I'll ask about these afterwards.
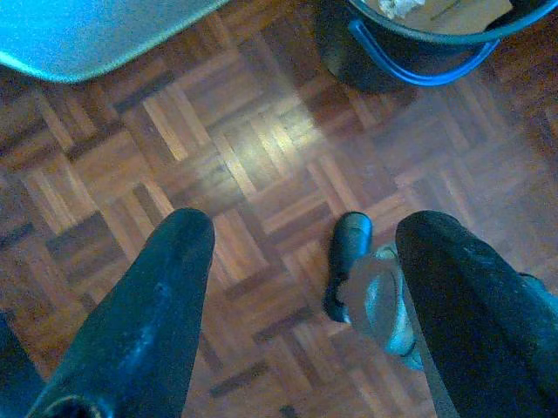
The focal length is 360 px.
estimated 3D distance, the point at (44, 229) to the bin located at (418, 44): 691mm
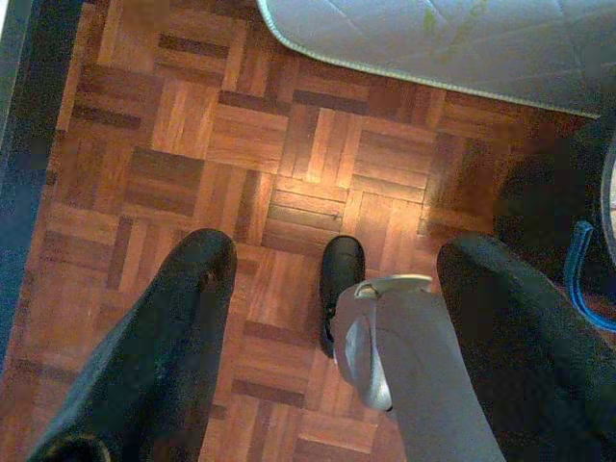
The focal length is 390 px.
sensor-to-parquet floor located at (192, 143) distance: 657mm
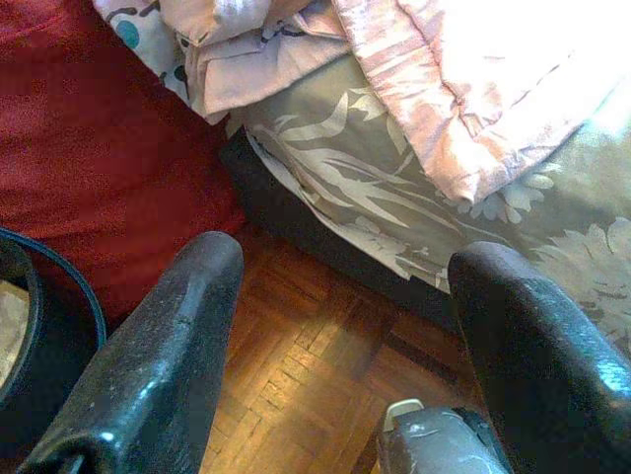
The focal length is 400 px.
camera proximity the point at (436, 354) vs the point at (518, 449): The point at (518, 449)
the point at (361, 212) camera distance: 461mm
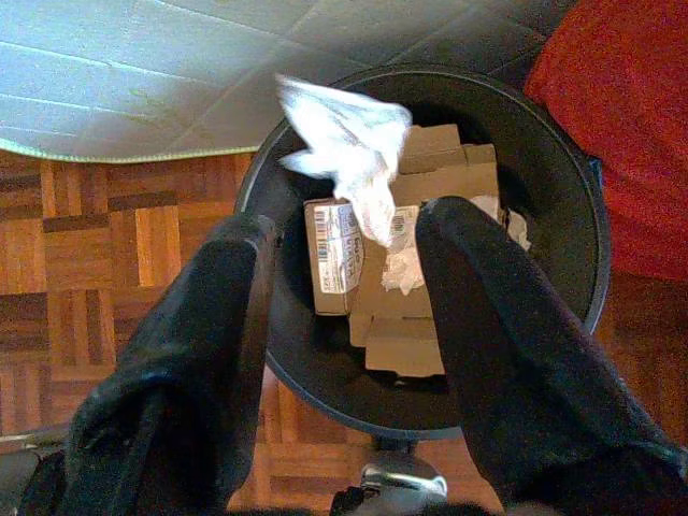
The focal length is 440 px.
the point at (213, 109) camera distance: 470mm
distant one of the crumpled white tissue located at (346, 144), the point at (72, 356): The point at (72, 356)
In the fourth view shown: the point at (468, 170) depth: 421mm
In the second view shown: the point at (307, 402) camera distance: 654mm
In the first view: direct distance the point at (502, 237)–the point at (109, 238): 718mm
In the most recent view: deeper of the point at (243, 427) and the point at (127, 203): The point at (127, 203)
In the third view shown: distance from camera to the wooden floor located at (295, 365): 650mm
